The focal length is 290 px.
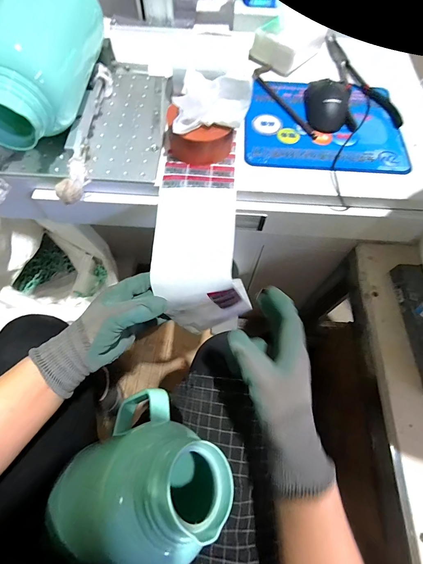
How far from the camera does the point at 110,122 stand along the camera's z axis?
1.470 feet

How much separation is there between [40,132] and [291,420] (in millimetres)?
438

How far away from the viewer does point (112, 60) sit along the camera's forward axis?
0.502 meters

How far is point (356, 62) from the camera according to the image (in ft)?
1.743

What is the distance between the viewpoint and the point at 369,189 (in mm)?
420

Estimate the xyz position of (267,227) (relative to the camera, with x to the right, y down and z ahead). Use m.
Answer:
(0.091, -0.089, 0.466)

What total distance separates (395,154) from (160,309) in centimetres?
42.9

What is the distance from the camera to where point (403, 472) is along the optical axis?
1.235ft

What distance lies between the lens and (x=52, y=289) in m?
0.955

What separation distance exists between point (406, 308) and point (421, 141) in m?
0.270

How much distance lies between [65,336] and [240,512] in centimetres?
28.2

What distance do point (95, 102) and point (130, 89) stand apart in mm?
86

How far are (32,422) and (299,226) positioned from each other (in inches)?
17.40

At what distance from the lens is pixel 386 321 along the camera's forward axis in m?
0.456

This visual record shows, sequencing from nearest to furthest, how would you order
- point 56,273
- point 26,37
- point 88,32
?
point 26,37 < point 88,32 < point 56,273

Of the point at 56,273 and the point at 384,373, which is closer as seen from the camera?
the point at 384,373

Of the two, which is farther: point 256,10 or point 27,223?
point 27,223

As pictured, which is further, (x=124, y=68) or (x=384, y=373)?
(x=124, y=68)

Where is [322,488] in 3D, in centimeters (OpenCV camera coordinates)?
(9.8, 18.1, 25.2)

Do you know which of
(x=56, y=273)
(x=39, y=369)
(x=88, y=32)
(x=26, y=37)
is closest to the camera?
(x=39, y=369)

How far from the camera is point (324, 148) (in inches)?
17.57

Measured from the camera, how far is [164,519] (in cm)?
23.2

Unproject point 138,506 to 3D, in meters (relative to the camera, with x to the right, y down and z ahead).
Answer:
(-0.062, 0.190, 0.243)
